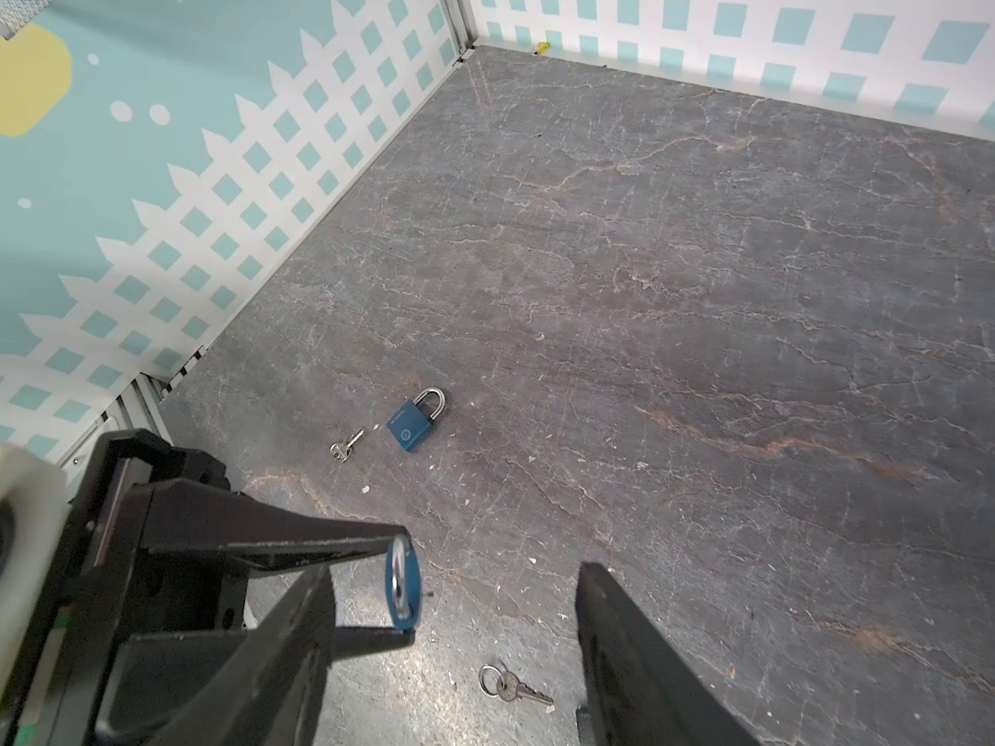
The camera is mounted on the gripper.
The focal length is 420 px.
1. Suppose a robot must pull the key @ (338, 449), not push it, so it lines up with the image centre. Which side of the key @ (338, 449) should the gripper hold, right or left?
right
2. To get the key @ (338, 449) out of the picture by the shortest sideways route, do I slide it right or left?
left
